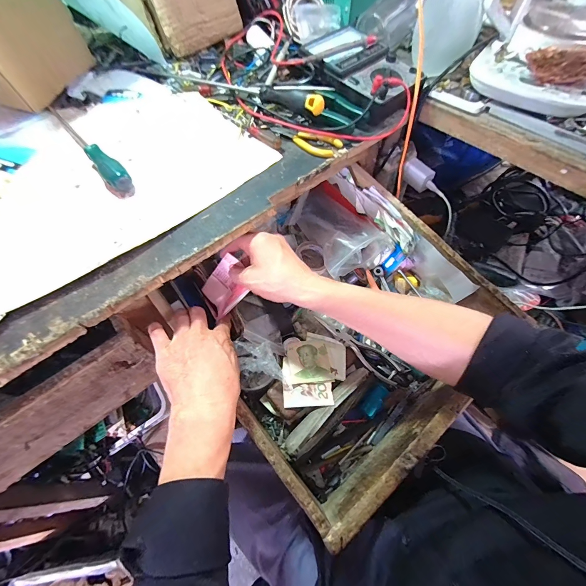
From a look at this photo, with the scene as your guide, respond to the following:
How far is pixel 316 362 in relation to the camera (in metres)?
0.440

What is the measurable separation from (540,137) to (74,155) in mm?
632

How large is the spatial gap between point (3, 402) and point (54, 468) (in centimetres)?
44.0

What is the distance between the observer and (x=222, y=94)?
1.534 ft

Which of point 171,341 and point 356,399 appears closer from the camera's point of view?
point 171,341

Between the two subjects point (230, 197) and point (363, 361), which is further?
point (363, 361)

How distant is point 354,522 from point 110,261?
0.392m

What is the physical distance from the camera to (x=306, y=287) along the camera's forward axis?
1.161 feet

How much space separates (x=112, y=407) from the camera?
1.461ft

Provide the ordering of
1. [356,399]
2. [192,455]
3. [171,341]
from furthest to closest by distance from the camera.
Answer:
1. [356,399]
2. [171,341]
3. [192,455]

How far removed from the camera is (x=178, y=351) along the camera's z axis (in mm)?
344

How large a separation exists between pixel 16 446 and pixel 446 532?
1.621 feet

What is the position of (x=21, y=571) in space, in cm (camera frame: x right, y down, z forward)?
(-67.3, 69.0, 75.5)

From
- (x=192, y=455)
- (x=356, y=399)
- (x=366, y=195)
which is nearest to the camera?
(x=192, y=455)

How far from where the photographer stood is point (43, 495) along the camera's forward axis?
0.665 metres

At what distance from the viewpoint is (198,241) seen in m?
0.351

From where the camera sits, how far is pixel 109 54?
538mm

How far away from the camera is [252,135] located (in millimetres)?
432

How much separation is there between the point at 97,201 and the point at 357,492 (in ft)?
1.581

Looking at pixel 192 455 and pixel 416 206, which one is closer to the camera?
pixel 192 455

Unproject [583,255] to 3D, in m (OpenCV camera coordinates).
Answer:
(0.608, -0.078, 0.639)

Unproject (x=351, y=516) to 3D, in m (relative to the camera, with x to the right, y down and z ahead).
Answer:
(0.064, 0.244, 0.334)

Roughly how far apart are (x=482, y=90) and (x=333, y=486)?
1.916ft
